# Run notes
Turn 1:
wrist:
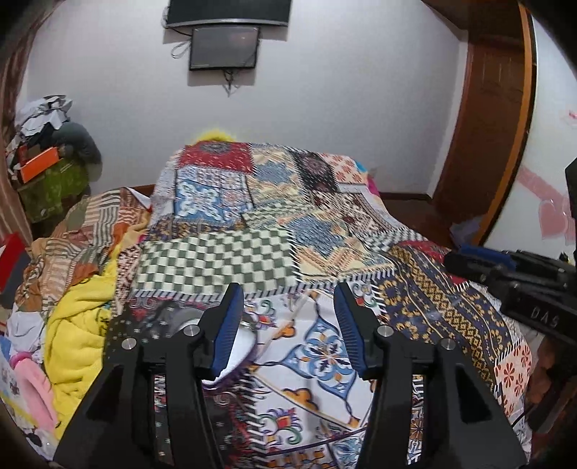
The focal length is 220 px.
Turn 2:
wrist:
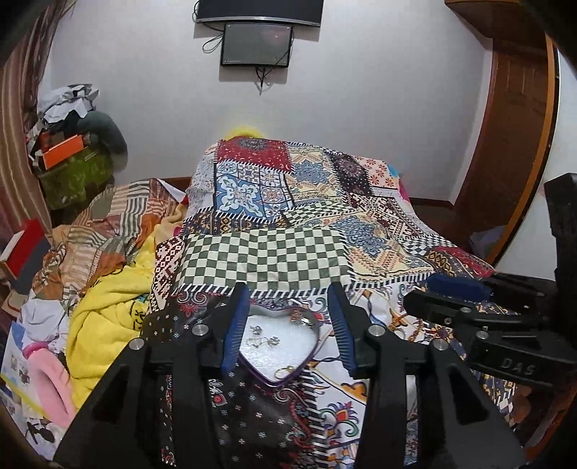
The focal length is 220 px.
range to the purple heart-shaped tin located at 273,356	203 millimetres
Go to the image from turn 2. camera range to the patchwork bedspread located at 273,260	326 millimetres
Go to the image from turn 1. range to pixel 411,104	1431 millimetres
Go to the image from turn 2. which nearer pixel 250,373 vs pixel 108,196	Pixel 250,373
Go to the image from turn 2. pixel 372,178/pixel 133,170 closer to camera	Pixel 372,178
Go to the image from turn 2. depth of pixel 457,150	1601 millimetres
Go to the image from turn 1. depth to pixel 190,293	275 millimetres
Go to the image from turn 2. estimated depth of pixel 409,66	1107 millimetres
